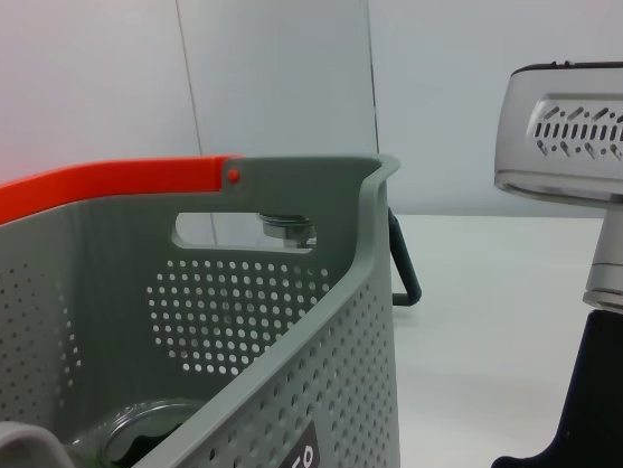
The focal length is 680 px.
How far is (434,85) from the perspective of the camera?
0.918 meters

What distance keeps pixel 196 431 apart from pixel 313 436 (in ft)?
0.287

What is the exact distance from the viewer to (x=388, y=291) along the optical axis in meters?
0.379

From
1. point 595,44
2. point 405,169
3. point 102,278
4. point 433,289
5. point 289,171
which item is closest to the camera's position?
point 289,171

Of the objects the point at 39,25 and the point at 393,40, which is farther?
the point at 393,40

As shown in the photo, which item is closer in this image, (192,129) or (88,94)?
(88,94)

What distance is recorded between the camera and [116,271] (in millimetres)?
488

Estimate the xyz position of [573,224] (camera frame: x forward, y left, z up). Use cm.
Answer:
(84.0, -31.6, 1.1)

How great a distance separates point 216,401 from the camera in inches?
8.46

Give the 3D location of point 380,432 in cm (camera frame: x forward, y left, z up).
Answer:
(36.2, -3.7, -10.5)

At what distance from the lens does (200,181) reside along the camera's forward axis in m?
0.454

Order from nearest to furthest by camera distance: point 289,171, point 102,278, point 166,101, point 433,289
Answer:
1. point 289,171
2. point 102,278
3. point 166,101
4. point 433,289

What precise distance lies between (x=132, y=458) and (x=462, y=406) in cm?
22.5

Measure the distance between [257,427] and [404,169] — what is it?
766 millimetres

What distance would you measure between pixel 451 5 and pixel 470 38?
4.9cm

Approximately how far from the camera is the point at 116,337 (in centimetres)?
49.7

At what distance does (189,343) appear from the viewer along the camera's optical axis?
19.43 inches

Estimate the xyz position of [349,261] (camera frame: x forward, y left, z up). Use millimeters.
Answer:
(419, -23, -17)

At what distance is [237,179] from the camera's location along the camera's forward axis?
443 millimetres

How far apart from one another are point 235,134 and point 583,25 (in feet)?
1.493

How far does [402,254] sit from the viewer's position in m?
0.598

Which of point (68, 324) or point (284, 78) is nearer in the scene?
point (68, 324)

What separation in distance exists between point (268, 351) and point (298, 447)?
46mm
